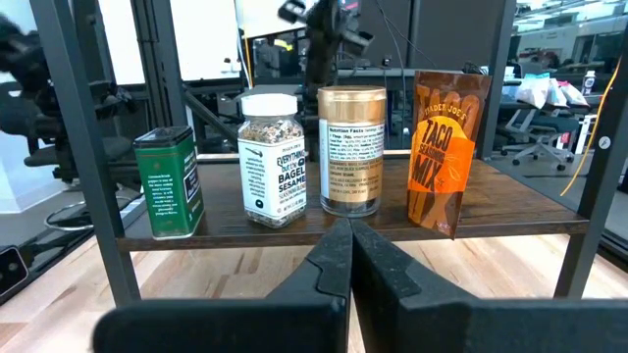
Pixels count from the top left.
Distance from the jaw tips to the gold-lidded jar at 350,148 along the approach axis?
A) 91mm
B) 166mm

B

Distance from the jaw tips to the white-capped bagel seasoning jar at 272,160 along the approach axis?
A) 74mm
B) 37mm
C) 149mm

C

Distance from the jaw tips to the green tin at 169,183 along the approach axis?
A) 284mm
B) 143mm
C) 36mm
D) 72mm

B

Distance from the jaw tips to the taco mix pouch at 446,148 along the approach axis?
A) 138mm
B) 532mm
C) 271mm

A

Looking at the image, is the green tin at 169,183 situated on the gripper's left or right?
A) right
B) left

B

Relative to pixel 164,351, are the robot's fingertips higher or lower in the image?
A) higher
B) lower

A

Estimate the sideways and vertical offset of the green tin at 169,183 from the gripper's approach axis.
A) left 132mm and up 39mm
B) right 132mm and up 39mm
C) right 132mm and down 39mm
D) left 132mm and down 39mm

D

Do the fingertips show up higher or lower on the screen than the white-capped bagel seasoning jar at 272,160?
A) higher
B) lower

B

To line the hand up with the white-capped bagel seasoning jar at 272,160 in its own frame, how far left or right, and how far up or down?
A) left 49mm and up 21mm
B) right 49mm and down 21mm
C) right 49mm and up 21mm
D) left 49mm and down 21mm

D

